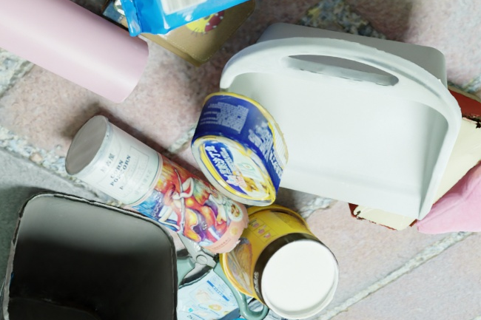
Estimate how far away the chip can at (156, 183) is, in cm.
75.5
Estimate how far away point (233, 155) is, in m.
0.628
